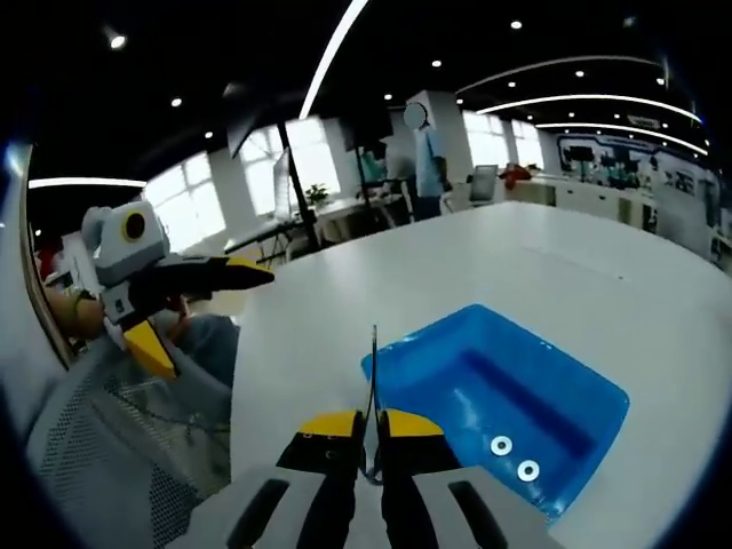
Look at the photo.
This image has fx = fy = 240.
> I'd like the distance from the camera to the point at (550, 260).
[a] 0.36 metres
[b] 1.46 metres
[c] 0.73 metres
a
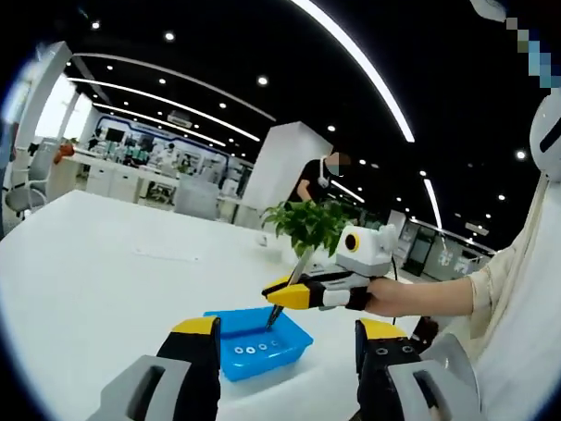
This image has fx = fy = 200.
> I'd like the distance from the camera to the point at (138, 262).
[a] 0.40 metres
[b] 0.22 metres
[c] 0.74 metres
a
